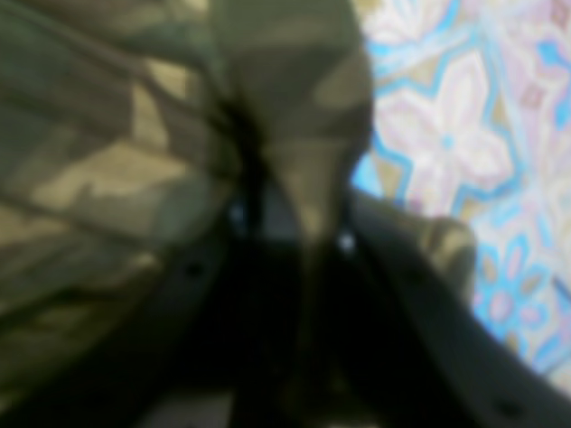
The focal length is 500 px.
point <502, 151> observed depth = 24 cm.
point <515, 60> observed depth = 24 cm.
point <570, 9> observed depth = 25 cm.
point <165, 107> observed depth = 14 cm.
point <399, 199> observed depth = 22 cm.
point <484, 112> observed depth = 23 cm.
point <403, 14> depth value = 21 cm.
direct distance point <399, 199>–point <570, 9> = 14 cm.
